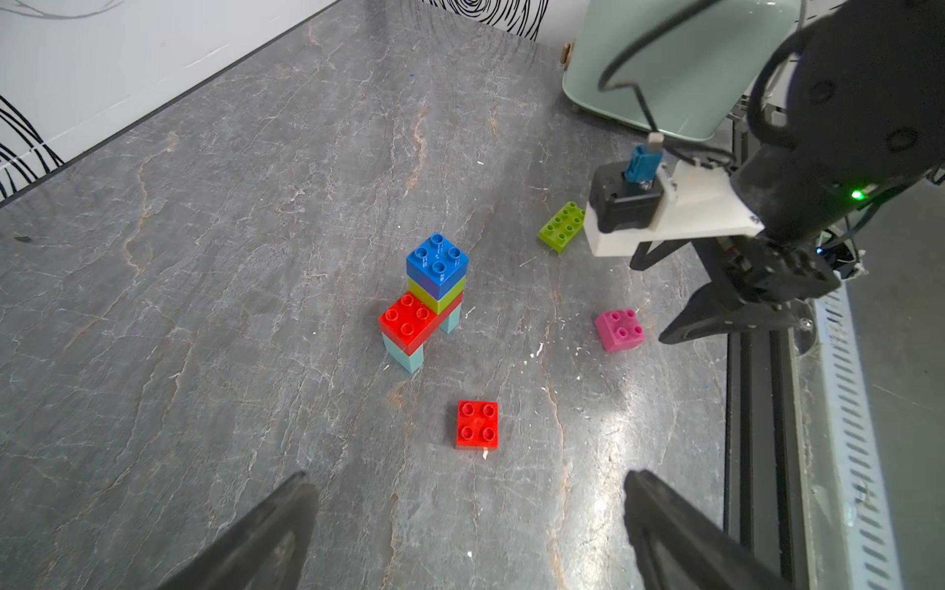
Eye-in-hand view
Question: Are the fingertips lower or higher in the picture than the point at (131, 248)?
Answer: Lower.

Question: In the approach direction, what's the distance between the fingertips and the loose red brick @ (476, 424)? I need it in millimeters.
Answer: 122 mm.

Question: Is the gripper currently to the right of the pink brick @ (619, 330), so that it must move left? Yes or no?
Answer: No.

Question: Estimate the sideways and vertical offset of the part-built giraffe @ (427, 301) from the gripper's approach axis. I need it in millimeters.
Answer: 31 mm to the left, 26 mm down.

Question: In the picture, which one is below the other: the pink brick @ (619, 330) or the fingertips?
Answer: The fingertips.

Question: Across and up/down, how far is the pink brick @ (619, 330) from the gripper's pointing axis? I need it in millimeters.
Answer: 138 mm to the right, 75 mm down.

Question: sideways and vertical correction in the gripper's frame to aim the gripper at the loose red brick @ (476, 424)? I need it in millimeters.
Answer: 5 mm to the right, 108 mm down.

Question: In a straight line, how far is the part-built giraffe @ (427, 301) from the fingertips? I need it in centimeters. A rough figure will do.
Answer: 16 cm.

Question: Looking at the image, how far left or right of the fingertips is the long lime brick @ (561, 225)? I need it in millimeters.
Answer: 106 mm to the right.

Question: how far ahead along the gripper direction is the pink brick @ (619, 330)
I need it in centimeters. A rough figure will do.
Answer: 20 cm.

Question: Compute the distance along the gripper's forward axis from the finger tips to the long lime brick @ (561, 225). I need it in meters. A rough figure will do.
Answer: 0.31 m.

